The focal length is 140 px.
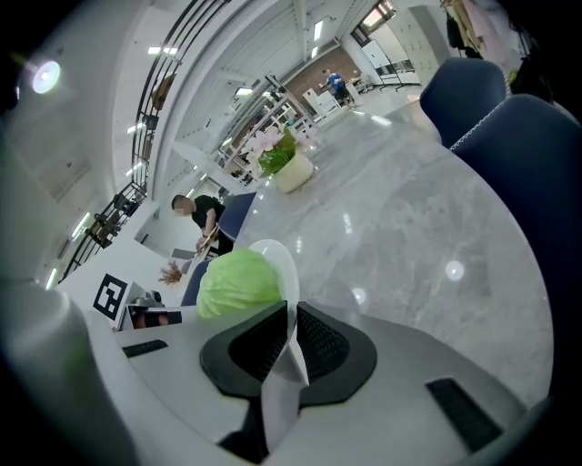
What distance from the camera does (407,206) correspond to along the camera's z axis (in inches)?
5.97

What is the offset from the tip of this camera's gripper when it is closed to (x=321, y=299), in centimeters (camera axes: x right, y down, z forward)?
(4.7, 3.6, 7.1)

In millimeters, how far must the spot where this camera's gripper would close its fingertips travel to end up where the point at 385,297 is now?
111

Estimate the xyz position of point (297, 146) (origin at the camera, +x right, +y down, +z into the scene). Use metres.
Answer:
(0.015, -0.258, 0.357)

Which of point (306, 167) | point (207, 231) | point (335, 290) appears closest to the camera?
point (335, 290)

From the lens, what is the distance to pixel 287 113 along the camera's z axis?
6.460 ft

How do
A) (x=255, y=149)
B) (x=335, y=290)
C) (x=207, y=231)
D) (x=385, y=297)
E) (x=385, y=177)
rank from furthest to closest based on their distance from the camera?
1. (x=207, y=231)
2. (x=255, y=149)
3. (x=385, y=177)
4. (x=335, y=290)
5. (x=385, y=297)

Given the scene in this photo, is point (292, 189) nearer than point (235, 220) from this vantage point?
Yes

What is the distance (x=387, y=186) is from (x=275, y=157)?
0.938ft

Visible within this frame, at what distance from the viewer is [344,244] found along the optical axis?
198mm

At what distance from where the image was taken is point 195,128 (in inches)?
105.70

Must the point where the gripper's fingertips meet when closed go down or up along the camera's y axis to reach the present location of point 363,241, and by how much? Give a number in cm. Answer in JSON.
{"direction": "up", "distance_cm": 4.4}

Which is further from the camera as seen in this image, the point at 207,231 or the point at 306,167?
the point at 207,231

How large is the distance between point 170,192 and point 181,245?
2069 mm

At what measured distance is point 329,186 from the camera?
30.1cm

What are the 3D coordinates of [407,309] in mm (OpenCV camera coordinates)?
(116, 75, 104)

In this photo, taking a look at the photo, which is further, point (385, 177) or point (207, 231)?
point (207, 231)

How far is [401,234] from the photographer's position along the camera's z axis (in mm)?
144

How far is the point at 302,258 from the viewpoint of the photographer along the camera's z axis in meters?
0.243

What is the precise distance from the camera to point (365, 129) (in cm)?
32.6

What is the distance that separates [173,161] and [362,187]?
191.90 inches

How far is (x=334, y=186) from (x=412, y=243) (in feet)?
0.667

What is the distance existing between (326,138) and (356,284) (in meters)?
0.575

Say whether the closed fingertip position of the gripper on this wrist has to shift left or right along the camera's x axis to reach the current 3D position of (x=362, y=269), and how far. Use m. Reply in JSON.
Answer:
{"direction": "right", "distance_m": 0.095}

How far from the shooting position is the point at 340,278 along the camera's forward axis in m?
0.175

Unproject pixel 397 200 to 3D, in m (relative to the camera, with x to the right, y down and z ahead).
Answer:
(0.152, -0.050, 0.166)

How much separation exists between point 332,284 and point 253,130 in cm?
268.3
